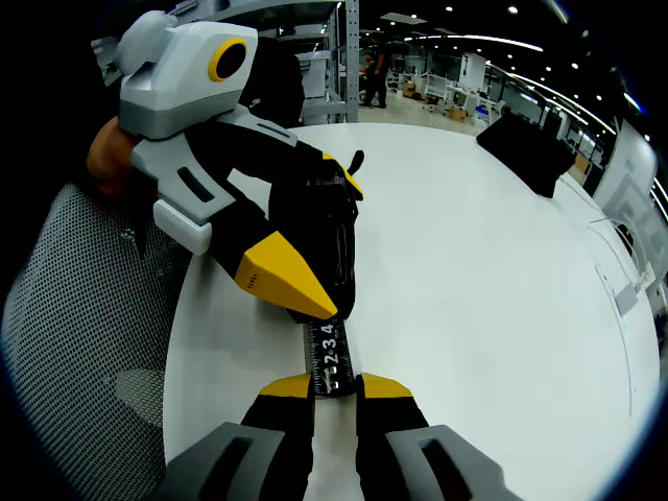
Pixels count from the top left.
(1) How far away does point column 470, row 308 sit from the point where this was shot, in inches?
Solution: 5.8 in
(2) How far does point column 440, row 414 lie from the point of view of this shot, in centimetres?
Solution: 10.5 cm
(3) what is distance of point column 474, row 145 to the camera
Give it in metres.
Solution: 0.343 m
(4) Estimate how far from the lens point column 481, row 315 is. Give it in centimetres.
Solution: 14.3 cm
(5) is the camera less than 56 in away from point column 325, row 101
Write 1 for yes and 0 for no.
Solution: 1
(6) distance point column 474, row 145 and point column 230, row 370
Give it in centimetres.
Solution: 52.6 cm
